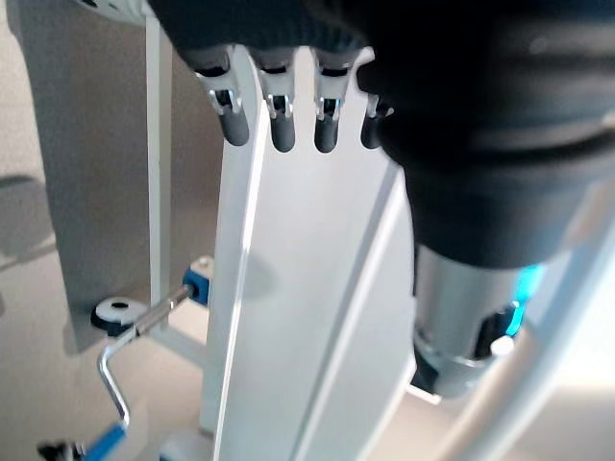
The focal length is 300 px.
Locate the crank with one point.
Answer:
[111,378]

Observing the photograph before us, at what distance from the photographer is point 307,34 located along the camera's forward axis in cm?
7.0

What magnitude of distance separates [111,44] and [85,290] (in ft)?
1.530

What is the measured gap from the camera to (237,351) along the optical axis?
14.22 inches

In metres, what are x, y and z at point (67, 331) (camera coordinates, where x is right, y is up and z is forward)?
(-0.514, -0.173, 0.632)

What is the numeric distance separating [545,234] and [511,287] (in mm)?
14

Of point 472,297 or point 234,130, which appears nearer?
point 472,297

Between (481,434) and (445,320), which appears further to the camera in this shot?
(481,434)

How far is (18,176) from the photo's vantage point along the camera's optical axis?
481 mm

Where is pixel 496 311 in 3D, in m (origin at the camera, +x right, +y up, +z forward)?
(0.042, -0.014, 0.070)

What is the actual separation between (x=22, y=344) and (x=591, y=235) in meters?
0.851

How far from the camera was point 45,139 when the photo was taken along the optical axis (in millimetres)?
484

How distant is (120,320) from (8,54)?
47.7cm

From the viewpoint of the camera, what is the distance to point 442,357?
0.270 feet

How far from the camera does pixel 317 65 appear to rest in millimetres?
138

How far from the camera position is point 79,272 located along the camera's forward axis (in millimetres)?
604

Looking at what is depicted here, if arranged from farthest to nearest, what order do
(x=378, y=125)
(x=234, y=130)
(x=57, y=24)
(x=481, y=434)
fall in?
1. (x=57, y=24)
2. (x=481, y=434)
3. (x=234, y=130)
4. (x=378, y=125)

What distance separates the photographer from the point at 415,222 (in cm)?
6.9
